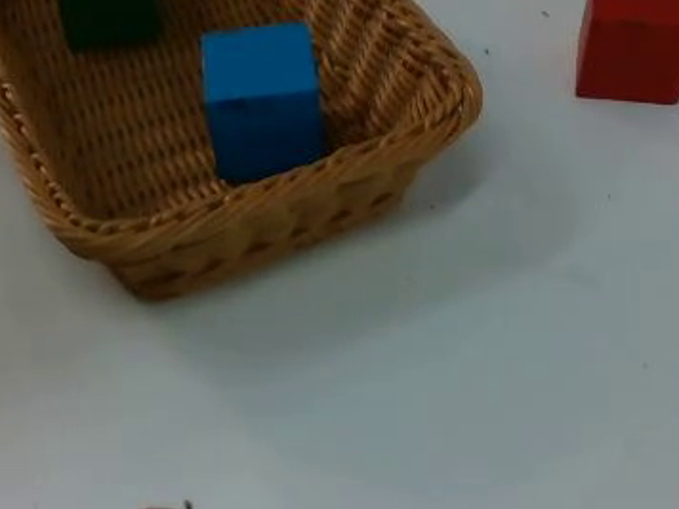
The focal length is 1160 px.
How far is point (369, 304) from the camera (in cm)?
50.0
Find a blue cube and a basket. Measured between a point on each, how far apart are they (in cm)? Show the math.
Blue cube: at (258, 69), depth ≈ 51.1 cm
Basket: at (105, 136), depth ≈ 56.9 cm
Offset in the image plane ≈ 7.7 cm
Depth offset = 56.9 - 51.1 = 5.8 cm
Straight-line distance = √(offset in the image plane² + depth offset²) = √(7.7² + 5.8²) = 9.6 cm
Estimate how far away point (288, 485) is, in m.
0.443
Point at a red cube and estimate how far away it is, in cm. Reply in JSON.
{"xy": [645, 2], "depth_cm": 54.6}
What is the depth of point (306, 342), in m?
0.488
